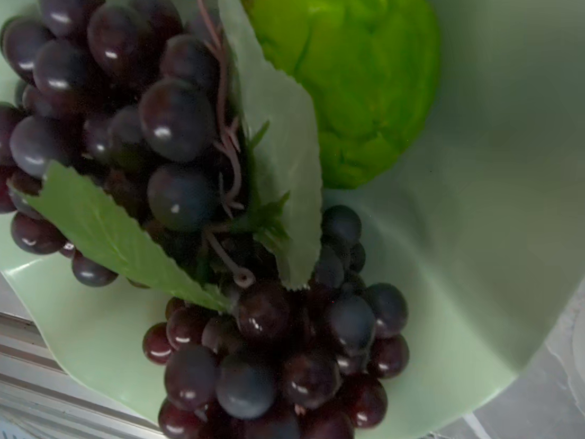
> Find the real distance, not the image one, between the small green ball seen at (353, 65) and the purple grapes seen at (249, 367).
approximately 8.0 cm
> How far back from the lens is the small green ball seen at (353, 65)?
approximately 9.2 cm
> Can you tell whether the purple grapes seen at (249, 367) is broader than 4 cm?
nope
